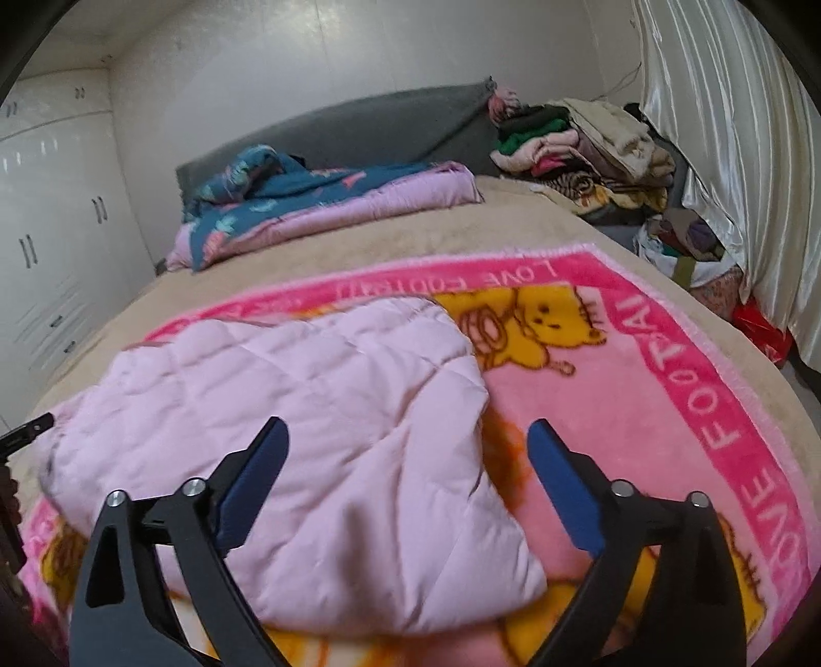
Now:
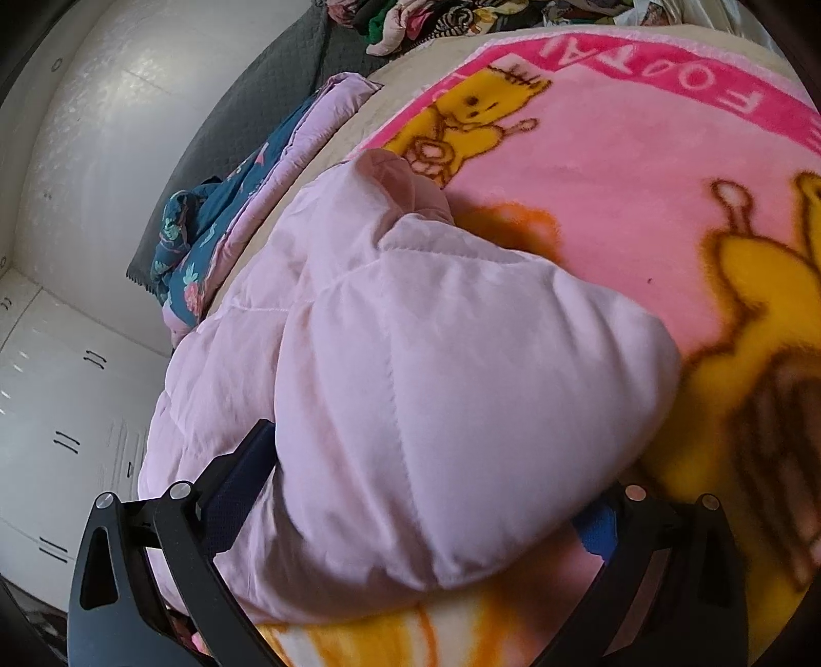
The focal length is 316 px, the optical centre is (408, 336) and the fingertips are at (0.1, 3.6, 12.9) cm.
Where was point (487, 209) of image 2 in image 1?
[501, 420]
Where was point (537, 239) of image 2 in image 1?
[518, 470]
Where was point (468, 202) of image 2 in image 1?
[491, 403]
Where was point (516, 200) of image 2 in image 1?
[523, 428]
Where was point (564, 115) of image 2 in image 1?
[595, 378]
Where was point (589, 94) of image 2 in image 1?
[623, 371]
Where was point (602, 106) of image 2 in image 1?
[623, 389]
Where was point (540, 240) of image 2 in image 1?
[519, 471]
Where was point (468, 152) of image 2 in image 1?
[515, 355]
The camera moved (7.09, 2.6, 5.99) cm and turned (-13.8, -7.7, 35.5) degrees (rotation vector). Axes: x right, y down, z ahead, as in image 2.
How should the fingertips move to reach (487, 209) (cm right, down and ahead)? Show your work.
In image 1: (501, 420)
Lens distortion: small
Without the rotation = (501, 420) rotated by (13.8, 7.7, -35.5) degrees = (556, 264)
Parallax in x = 556 - 487 = 69 px
Pixels from centre = 556 - 408 = 148 px
Depth = (focal length * move right - pixels from centre * move ahead) / parallax = (316 * 7.09 - 148 * 5.99) / 69 = (2240.44 - 886.52) / 69 = 1353.92 / 69 = 19.6 cm
Right of the camera: about 5.3 cm
Down from the camera: about -8.6 cm
From the fingertips = (right, down, depth) - fingertips = (5.3, -8.6, 19.6) - (0.1, 3.6, 12.9) = (5.2, -12.2, 6.7) cm
Would the fingertips close on that exact spot? no
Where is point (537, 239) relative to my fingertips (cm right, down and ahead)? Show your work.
In image 1: (518, 470)
Lens distortion: too large to triangulate
Depth: about 14.9 cm
Right of the camera: about 6.7 cm
Down from the camera: about -5.1 cm
From the fingertips = (right, down, depth) - fingertips = (6.7, -5.1, 14.9) - (0.1, 3.6, 12.9) = (6.6, -8.7, 2.0) cm
Would the fingertips close on that exact spot? no
